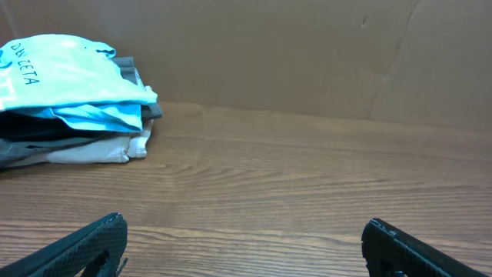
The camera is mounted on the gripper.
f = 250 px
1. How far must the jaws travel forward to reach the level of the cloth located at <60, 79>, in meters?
0.252
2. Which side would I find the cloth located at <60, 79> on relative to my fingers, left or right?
left
